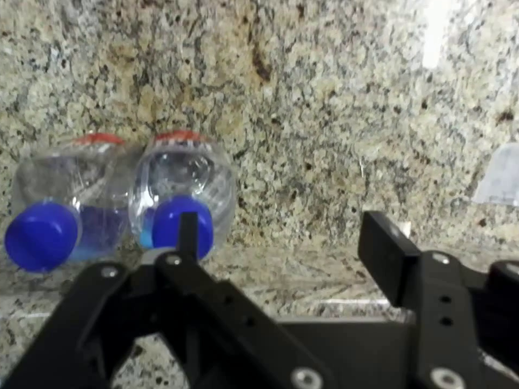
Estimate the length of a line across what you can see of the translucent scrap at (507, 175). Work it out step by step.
Real span ≈ 6.2 cm
Edges: (500, 204), (516, 142)
Span in pixels = √((516 - 500)² + (204 - 142)²) = 64 px
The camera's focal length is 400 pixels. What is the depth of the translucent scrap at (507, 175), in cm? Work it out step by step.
Depth = focal length × real span / span in pixels = 400 × 6.2 / 64 = 38.8 cm
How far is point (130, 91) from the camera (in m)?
0.34
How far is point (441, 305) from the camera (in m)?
0.09
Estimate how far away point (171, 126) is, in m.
0.35
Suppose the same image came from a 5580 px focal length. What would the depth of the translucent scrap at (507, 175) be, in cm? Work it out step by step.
Depth = focal length × real span / span in pixels = 5580 × 6.2 / 64 = 540.6 cm
